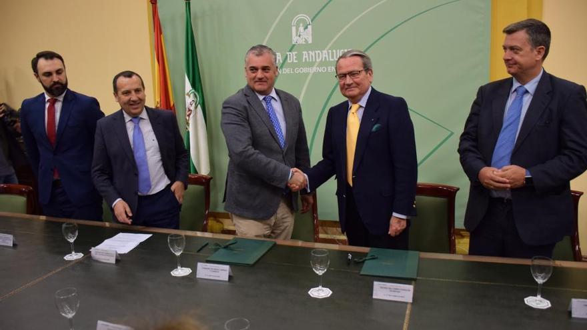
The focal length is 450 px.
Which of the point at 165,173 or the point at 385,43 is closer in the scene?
the point at 165,173

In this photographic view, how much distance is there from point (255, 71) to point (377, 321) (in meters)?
1.51

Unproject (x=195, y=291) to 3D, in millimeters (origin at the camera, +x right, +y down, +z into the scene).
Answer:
(-352, 457, 1604)

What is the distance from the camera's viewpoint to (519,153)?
2.04 metres

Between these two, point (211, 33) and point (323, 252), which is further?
point (211, 33)

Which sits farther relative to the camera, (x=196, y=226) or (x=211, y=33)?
(x=211, y=33)

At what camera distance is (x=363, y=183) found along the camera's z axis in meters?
2.25

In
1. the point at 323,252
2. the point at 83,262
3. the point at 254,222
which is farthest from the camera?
the point at 254,222

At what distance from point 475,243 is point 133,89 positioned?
6.54 feet

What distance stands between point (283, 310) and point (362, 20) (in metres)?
2.85

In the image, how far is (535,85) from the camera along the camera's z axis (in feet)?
6.79

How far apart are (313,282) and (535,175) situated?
1102 mm

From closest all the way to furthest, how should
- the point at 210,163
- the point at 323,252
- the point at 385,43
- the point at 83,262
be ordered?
the point at 323,252
the point at 83,262
the point at 385,43
the point at 210,163

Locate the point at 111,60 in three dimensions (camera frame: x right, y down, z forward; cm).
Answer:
(-190, -109, 464)

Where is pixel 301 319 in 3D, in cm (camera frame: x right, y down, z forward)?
(3, 48, 138)

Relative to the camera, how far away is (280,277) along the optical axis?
5.56 feet

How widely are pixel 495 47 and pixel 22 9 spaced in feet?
16.0

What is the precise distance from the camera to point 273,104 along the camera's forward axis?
2.53 meters

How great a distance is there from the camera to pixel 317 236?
9.66ft

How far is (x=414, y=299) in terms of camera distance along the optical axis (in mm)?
1475

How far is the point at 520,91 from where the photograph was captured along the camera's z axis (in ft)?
6.88

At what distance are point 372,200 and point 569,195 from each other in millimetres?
909

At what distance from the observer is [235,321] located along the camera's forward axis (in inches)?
46.4
